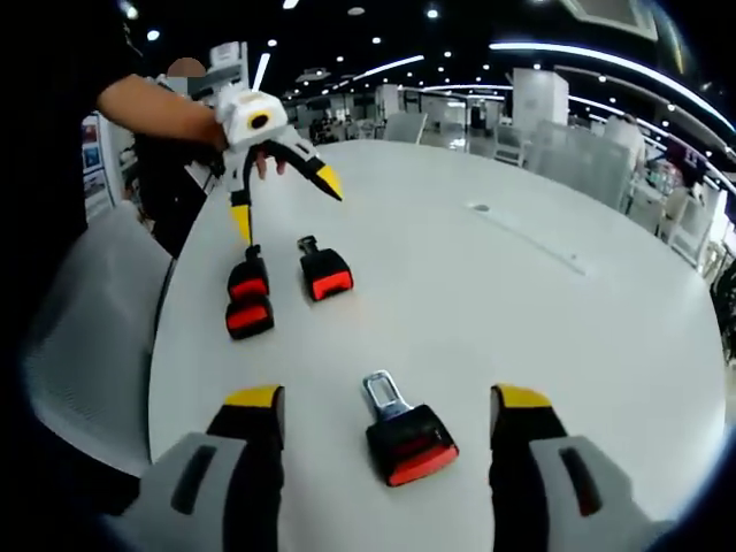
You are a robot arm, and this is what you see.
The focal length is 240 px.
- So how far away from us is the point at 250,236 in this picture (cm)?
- 25.2 centimetres
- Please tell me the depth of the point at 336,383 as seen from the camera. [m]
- 0.190 metres
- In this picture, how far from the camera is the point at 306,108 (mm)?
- 4920 millimetres
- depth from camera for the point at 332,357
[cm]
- 21.1 centimetres
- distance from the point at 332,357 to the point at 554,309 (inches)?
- 10.2 inches
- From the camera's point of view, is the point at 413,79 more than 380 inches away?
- No
